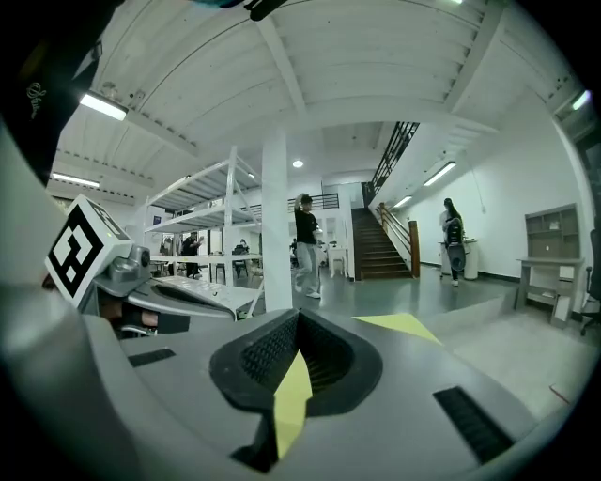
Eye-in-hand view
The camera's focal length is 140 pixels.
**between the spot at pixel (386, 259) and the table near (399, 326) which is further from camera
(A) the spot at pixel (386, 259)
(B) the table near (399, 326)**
A

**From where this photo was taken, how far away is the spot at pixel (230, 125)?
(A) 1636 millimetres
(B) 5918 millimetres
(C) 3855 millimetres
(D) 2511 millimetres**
A

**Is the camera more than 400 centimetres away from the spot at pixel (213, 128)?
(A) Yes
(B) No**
B

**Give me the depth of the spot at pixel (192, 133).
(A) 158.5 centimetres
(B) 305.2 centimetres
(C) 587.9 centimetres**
A

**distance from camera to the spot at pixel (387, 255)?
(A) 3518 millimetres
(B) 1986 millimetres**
A

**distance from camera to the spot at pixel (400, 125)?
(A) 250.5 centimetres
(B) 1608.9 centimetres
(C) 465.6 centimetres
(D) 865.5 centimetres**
A

